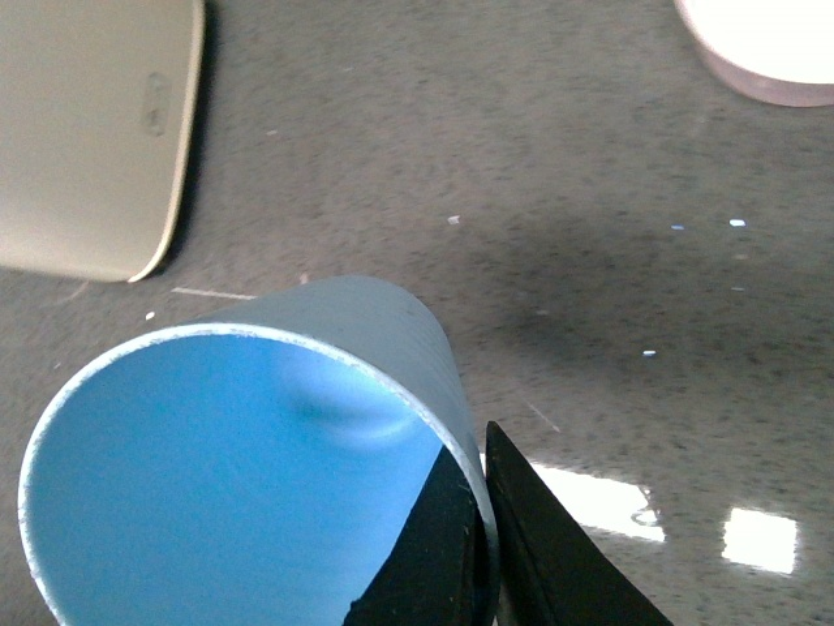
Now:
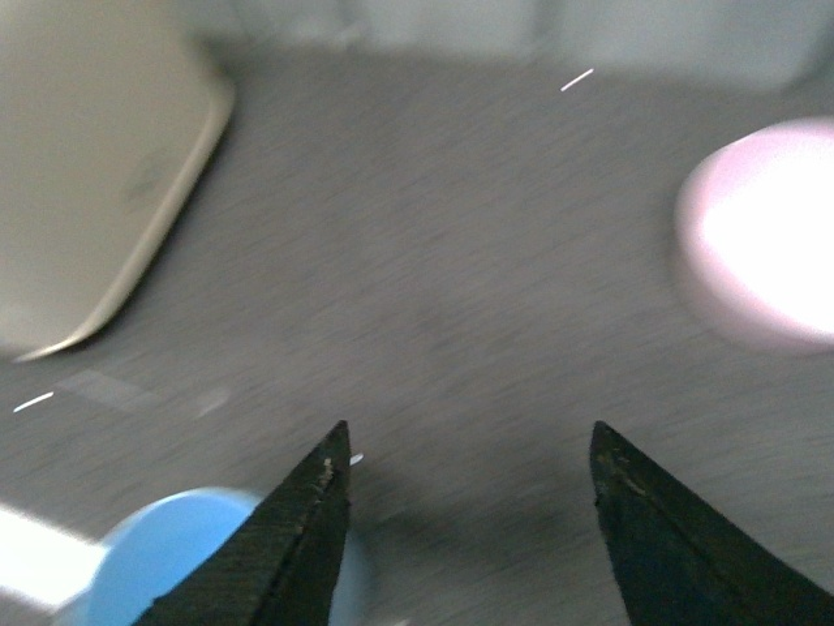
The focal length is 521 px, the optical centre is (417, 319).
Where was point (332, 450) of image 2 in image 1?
on the gripper
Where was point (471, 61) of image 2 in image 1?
out of view
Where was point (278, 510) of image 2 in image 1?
on the gripper
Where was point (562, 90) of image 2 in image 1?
out of view
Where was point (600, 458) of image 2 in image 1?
on the gripper
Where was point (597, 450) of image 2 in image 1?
on the gripper
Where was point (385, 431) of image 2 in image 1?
hidden
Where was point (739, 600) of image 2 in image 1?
on the gripper
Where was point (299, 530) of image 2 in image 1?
on the gripper
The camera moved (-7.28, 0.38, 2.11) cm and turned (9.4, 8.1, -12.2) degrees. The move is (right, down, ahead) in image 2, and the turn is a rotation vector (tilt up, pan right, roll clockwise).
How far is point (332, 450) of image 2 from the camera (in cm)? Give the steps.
In image 1: it moves with the camera, so can't triangulate
Estimated depth: about 9.0 cm
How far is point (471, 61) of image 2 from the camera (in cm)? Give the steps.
In image 1: out of view, so can't triangulate
Estimated depth: about 33.4 cm
